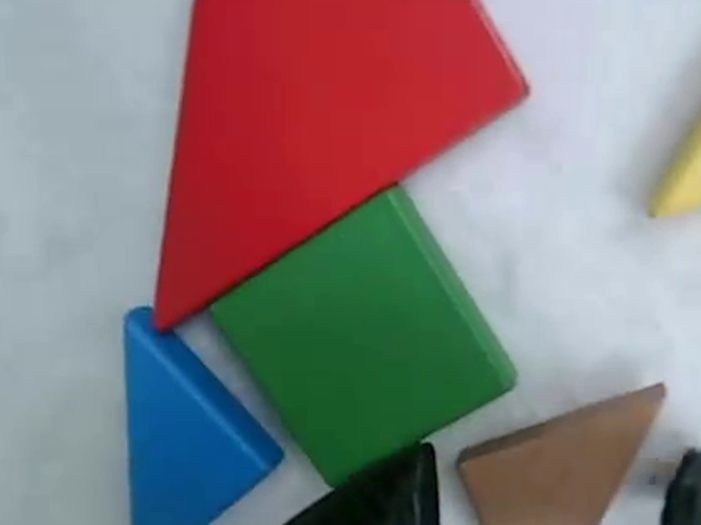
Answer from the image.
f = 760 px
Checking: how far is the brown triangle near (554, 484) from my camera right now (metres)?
0.124m

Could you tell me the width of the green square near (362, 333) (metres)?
0.038m

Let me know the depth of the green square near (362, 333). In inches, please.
4.8in

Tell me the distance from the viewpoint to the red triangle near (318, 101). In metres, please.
0.114m

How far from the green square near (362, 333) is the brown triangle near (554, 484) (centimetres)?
4.0cm

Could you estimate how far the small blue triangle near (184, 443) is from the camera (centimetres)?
13.0cm

